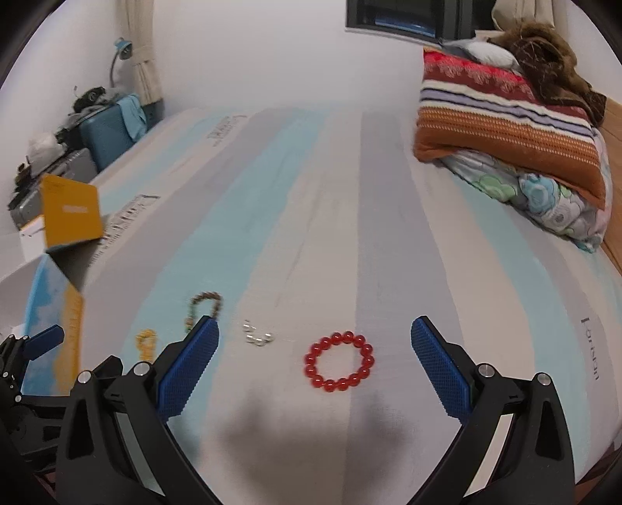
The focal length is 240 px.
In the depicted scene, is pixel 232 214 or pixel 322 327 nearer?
pixel 322 327

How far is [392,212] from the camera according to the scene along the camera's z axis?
0.465 metres

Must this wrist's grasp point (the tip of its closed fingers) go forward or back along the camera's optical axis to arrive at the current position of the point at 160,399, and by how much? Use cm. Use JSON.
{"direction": "back", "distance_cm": 7.7}

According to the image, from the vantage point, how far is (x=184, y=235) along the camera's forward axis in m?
0.390

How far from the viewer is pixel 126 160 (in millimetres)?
660

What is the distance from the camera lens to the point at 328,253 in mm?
373

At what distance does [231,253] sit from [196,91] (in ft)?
3.592

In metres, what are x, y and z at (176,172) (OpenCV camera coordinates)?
(-0.418, -0.239, 0.589)

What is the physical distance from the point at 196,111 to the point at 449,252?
1231mm

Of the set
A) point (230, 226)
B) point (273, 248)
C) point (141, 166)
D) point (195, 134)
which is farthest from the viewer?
point (195, 134)

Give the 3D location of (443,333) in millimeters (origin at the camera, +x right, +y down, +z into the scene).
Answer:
(164, 105, 271)

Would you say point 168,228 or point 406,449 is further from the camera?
point 168,228

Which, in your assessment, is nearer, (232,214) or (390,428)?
(390,428)

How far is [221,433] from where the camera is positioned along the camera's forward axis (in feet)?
0.588

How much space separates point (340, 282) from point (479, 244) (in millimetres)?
311

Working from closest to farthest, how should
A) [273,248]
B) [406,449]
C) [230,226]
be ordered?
[406,449] → [273,248] → [230,226]

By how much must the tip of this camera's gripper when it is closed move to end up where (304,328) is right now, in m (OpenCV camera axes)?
(-0.017, 0.053, 0.147)

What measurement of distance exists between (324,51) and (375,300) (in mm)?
1042

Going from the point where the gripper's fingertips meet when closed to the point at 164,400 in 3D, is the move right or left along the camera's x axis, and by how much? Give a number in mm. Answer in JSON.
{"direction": "left", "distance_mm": 50}

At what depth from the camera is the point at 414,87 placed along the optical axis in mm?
818

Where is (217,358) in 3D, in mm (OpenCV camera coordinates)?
(-115, 120, 239)

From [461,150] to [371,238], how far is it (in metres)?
0.478

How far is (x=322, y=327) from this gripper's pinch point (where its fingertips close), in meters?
0.157

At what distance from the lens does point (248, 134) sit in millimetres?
756

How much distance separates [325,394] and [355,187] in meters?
0.440

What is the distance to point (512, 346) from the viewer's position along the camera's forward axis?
0.800 ft

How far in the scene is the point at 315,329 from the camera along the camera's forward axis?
0.903ft
